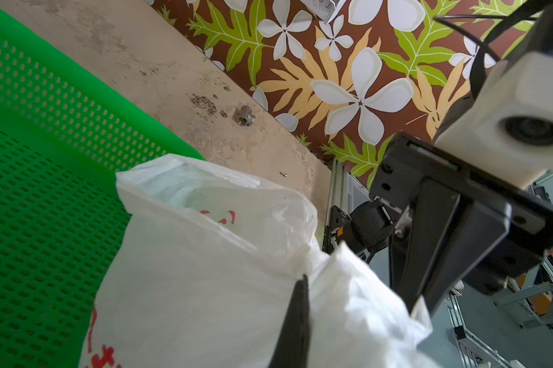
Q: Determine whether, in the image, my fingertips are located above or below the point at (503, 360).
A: above
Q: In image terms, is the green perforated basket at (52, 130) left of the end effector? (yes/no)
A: yes
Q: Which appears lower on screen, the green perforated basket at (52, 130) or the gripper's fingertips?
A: the gripper's fingertips
